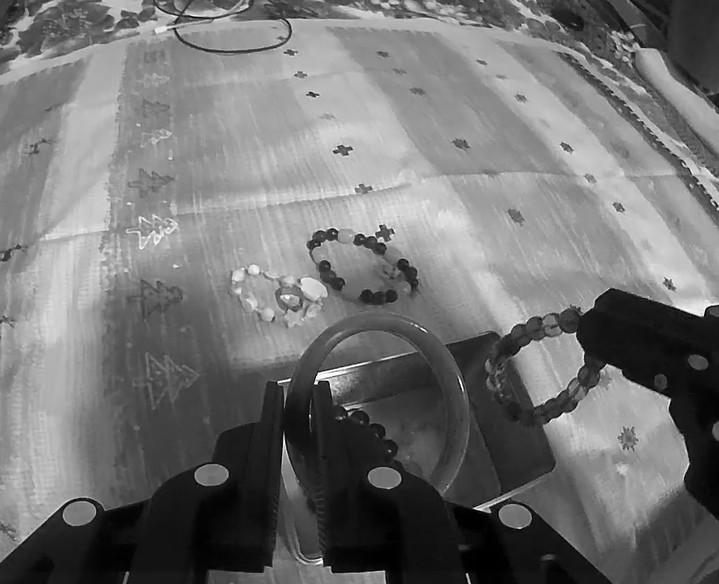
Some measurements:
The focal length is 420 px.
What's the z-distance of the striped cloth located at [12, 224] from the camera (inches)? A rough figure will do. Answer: 12
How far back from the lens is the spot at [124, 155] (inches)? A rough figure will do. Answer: 14
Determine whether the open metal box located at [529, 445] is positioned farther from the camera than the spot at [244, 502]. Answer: yes
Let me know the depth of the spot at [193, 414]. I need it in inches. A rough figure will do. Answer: 9
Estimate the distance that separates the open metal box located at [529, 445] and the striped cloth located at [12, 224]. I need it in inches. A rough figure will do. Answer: 18
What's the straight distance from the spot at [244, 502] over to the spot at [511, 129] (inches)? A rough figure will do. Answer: 21
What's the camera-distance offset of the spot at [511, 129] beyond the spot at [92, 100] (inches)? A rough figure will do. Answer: 4
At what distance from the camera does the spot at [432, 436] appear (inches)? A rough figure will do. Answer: 10
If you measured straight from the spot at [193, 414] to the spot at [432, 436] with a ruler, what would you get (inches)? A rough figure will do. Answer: 6
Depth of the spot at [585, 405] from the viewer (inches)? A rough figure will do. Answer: 12
